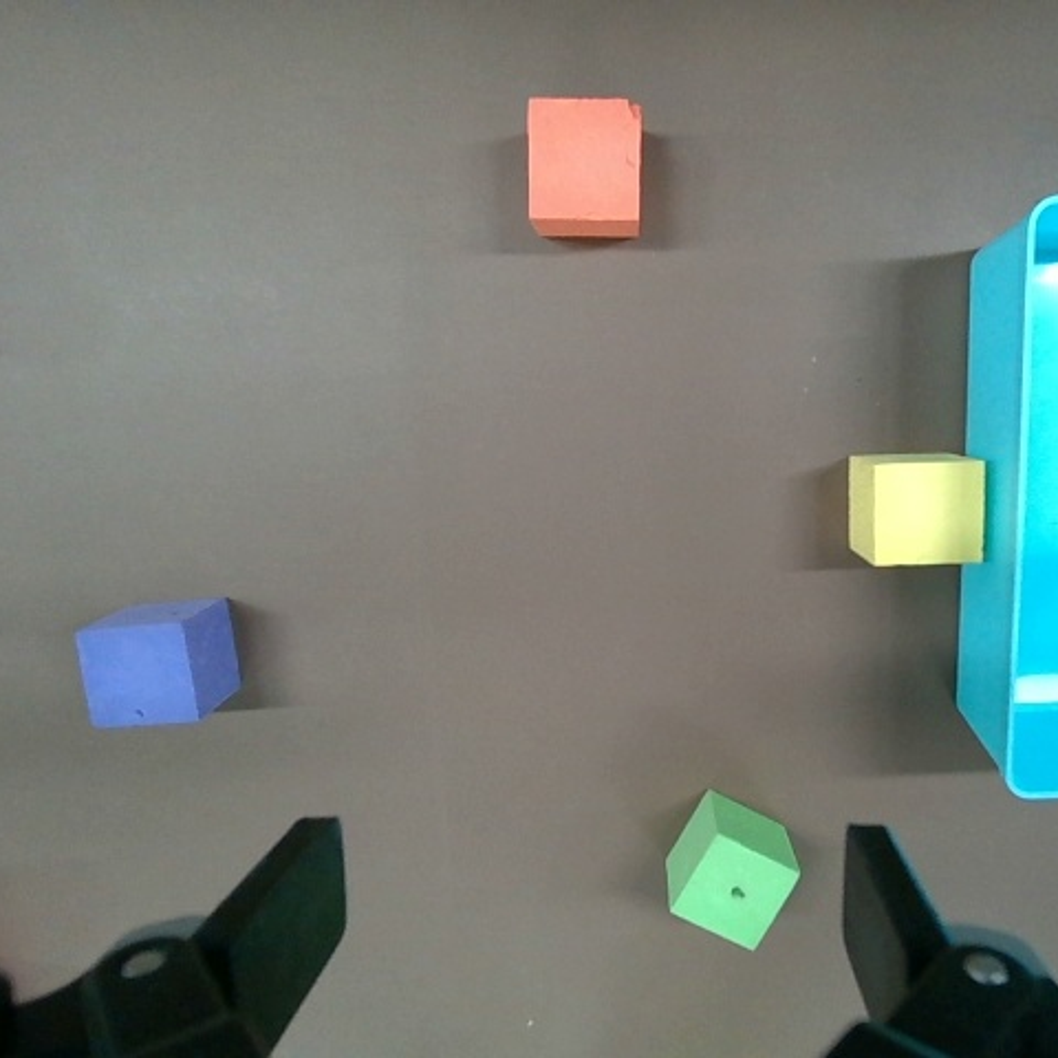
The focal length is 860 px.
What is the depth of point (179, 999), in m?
0.098
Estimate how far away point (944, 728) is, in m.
0.579
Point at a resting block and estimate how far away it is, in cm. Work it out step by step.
Position in the image: (732, 869)
Opposite edges: (703, 926), (760, 814)
Apparent size = √((760 − 703)² + (926 − 814)²) = 126 px
Physical size ≈ 8.0 cm
Depth = focal length × physical size ÷ apparent size = 860 × 8.0 ÷ 126 = 54.6 cm
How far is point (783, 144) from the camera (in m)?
0.512
